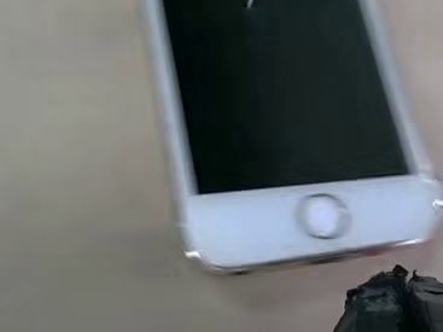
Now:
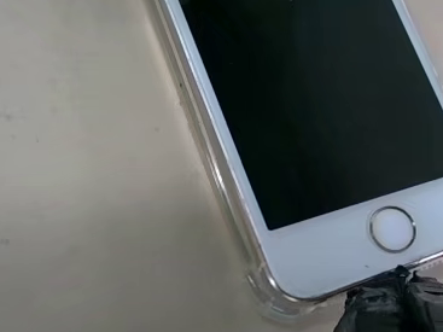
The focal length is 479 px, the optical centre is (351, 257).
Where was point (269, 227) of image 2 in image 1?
moved
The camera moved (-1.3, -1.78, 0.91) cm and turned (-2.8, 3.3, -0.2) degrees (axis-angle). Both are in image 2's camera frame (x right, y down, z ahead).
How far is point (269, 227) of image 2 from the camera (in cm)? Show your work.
Match in image 1: it moved, so can't triangulate
Estimated depth: about 9.6 cm
